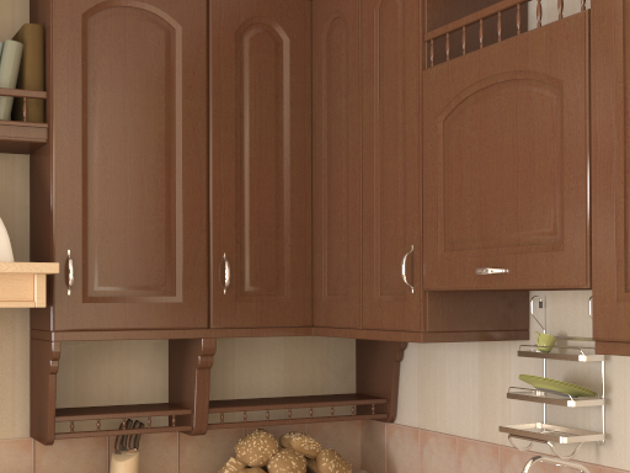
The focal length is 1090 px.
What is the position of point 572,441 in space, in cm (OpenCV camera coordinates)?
(55, 44, 229)

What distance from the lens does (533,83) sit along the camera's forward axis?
84.2 inches

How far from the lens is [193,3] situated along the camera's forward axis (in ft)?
9.66

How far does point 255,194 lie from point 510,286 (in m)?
1.01

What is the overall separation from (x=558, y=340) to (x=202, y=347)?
37.4 inches

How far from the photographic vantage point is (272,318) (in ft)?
9.81

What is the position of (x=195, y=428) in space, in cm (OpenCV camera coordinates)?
(-32, 52, 296)

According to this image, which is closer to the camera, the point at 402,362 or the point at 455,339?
the point at 455,339

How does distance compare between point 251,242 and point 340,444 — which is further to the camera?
point 340,444

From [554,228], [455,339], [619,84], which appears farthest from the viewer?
[455,339]

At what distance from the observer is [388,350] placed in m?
3.23

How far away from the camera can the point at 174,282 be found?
2.89 m

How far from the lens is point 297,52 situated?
306 centimetres

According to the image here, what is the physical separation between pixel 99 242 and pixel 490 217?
1067 millimetres

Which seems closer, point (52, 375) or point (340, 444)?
point (52, 375)

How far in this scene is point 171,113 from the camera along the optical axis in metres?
2.91

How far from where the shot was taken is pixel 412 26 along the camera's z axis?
2565mm

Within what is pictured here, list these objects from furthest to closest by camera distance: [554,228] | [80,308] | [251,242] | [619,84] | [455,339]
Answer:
[251,242] > [80,308] > [455,339] > [554,228] > [619,84]

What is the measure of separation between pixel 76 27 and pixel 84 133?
10.4 inches

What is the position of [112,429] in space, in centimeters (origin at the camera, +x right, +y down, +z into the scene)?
(-57, 54, 310)

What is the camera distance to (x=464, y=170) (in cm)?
235

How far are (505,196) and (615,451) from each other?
2.04 feet

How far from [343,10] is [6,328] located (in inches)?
48.7
